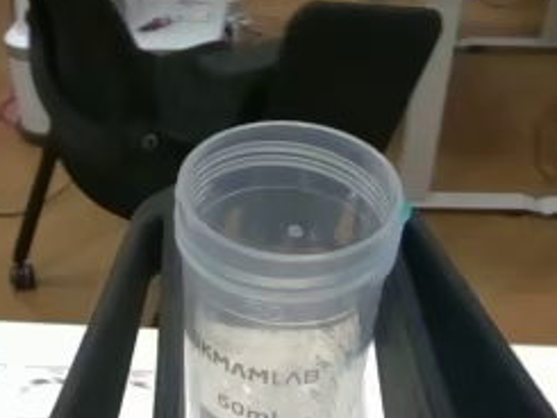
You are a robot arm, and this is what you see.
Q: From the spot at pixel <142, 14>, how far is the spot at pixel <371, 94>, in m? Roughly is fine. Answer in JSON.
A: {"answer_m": 1.24}
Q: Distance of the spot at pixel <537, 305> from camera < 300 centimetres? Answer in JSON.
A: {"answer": true}
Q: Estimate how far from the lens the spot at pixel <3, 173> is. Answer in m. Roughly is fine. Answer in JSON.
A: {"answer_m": 1.87}
